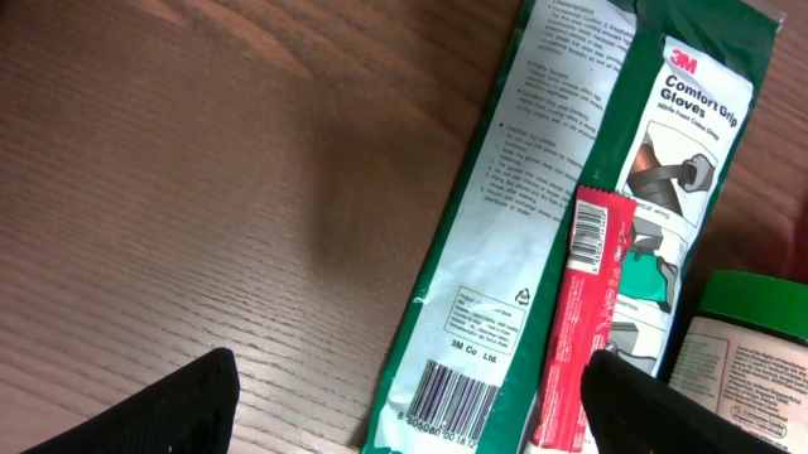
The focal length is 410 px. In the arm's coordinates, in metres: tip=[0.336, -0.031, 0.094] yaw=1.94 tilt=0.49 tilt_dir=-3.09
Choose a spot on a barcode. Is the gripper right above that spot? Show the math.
Barcode: pixel (437, 404)
Going straight down, the gripper lands at: (370, 298)
Error right in the image ~ 0.031 m
Error up in the image ~ -0.048 m
Image right, in the arm's axes = (cos(yaw), sin(yaw)) = (cos(1.94), sin(1.94)) = (-0.361, 0.933)
Image up, in the arm's axes = (-sin(yaw), cos(yaw)) = (-0.933, -0.361)
Move = error right * image right + error up * image up = 0.031 * (-0.361, 0.933) + (-0.048) * (-0.933, -0.361) = (0.034, 0.046) m
Goal = tip + move = (0.336, -0.031) + (0.034, 0.046) = (0.370, 0.015) m
Length of the move = sqrt(0.034**2 + 0.046**2) = 0.057 m
Lined up (within 0.02 m)? 0.057 >= 0.02, so no
